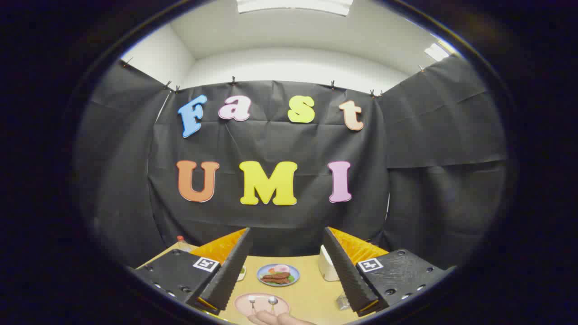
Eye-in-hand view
How far are the spot at 211,214 and the spot at 300,255 from each other? (Unit: inches) Format: JSON
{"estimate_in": 26.8}
Can you tell me which is farther away, the spot at 300,255 or the spot at 310,64? Format: JSON
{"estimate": "spot at 310,64"}
Depth reading at the spot at 382,236? (Unit: inches) Format: JSON
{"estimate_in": 34.8}
How far off is the spot at 310,64 from the spot at 311,146? (Unit: inches) Format: JSON
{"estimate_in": 34.5}
